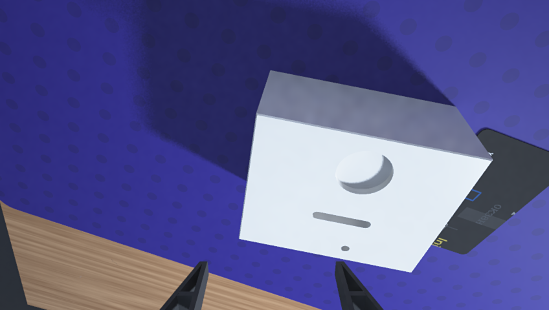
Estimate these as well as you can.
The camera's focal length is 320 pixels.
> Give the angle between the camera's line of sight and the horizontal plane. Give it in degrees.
53
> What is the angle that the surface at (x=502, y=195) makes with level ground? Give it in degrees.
0
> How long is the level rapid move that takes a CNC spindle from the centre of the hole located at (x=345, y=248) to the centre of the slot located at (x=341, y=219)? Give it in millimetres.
21
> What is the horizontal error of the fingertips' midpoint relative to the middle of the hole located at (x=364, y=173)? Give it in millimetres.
40
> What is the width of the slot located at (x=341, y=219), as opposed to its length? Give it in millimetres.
5
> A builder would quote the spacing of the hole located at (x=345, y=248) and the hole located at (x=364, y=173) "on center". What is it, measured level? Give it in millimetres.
49
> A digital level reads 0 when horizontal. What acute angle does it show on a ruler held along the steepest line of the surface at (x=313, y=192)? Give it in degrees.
0
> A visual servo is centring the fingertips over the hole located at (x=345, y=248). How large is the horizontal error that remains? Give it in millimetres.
43
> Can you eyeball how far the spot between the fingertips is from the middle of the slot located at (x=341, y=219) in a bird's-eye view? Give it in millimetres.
29
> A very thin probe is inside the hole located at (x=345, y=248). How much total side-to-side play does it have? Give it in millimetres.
4
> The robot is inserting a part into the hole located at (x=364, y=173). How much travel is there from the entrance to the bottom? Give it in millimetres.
3
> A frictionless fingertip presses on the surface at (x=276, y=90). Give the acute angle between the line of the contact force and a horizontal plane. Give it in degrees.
0
